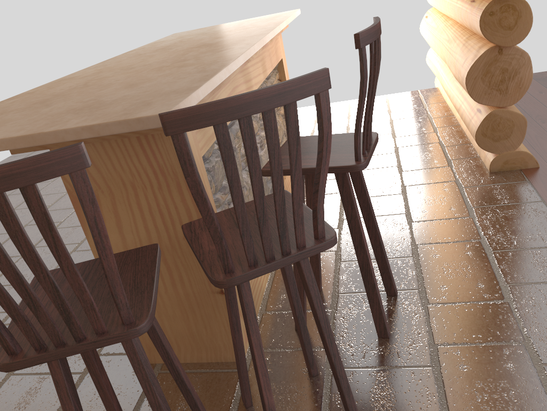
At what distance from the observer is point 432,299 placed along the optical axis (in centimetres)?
230

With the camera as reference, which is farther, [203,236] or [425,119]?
[425,119]

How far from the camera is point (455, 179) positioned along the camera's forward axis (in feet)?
11.2

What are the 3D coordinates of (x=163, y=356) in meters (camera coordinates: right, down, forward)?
(-0.36, 0.50, 1.56)

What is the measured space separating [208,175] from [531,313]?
61.3 inches

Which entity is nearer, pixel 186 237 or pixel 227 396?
pixel 186 237

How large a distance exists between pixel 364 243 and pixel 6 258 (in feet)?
4.51

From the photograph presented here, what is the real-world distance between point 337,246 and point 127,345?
1835mm

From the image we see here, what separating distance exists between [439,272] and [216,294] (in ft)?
3.96

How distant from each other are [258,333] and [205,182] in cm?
73

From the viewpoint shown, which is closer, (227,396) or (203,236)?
(203,236)

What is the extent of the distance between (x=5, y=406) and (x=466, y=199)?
2850 mm

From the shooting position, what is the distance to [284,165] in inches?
75.3

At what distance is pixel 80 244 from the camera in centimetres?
366

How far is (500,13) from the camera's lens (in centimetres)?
290

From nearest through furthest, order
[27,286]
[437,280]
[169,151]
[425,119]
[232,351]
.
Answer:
1. [27,286]
2. [169,151]
3. [232,351]
4. [437,280]
5. [425,119]

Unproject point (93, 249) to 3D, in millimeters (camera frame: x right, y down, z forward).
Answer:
(-768, 186, 2019)

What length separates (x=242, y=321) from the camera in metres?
2.20

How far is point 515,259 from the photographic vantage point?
96.9 inches

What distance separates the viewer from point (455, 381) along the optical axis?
185 cm

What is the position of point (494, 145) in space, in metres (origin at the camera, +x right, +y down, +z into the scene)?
(1.55, -0.42, 3.32)

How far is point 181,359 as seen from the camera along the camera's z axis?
7.34 feet

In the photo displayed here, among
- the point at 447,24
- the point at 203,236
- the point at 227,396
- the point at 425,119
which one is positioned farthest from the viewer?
the point at 425,119
